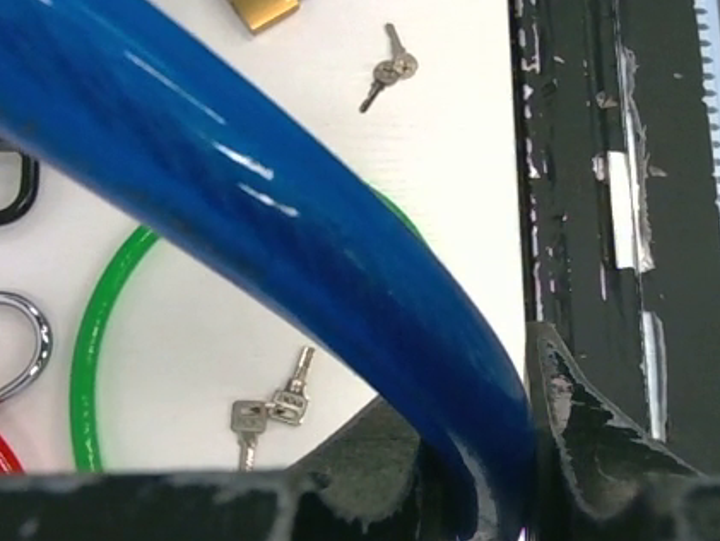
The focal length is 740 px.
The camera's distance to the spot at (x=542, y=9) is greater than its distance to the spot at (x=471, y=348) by 35.5 cm.
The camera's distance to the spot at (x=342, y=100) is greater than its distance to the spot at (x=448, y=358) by 35.5 cm.
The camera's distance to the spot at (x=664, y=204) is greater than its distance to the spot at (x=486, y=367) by 33.1 cm.
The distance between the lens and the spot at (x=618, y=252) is 40.7 cm.
